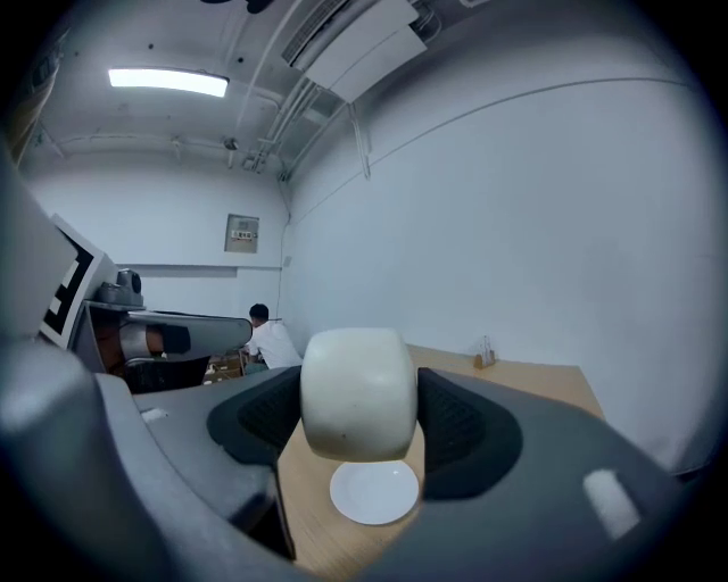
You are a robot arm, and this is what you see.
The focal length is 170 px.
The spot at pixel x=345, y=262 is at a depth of 1379 mm.
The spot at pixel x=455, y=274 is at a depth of 774 mm.
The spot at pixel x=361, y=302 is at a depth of 1252 mm.
